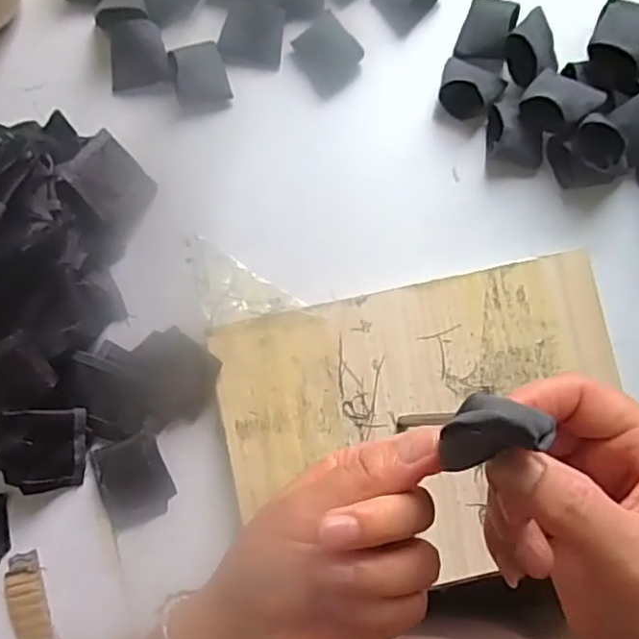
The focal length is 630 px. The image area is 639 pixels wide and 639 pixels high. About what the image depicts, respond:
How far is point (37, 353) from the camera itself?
378 millimetres

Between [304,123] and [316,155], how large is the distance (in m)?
0.023

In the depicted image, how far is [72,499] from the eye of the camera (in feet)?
1.302

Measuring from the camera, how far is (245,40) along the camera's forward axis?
47.5 centimetres

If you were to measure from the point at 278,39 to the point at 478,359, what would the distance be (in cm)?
26.1

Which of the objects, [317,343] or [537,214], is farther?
[537,214]

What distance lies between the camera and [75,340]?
40.2 centimetres

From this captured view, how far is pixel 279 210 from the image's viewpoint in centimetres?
45.5

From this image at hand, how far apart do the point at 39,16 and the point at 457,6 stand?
29.4cm

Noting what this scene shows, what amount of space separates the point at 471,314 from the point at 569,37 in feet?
0.693

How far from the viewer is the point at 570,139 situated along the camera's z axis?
17.18 inches

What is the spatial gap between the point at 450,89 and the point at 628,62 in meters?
0.117

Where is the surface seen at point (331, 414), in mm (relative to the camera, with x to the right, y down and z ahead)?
(7, 62, 394)

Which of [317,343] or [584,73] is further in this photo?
[584,73]

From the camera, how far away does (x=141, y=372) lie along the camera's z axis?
0.418 meters

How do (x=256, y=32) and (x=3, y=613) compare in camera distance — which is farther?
(x=256, y=32)

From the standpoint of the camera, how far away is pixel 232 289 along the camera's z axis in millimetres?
412

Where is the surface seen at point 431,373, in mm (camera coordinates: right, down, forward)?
(70, 37, 399)

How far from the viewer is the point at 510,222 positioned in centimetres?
44.8

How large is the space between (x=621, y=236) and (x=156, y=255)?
31.3 centimetres

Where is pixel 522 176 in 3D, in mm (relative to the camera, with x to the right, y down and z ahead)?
(137, -92, 453)
